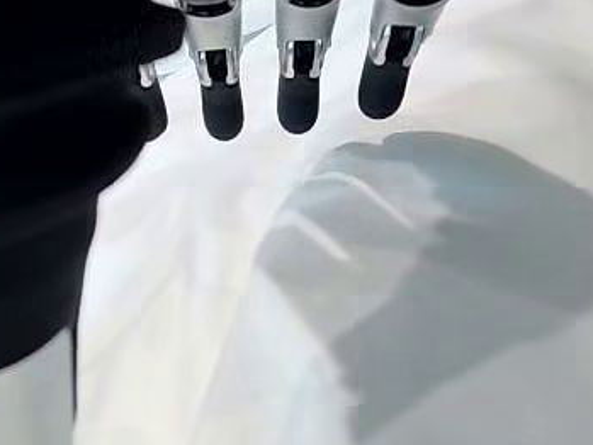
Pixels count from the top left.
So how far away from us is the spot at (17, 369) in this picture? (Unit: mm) Approximately 68 millimeters.
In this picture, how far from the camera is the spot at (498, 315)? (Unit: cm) It's roughly 17.0 centimeters from the lens.
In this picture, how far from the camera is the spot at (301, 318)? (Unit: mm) Depth: 183 millimeters.
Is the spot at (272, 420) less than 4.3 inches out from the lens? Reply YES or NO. NO
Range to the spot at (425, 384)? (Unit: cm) About 16.5 centimeters from the camera.
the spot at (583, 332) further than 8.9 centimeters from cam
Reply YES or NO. YES
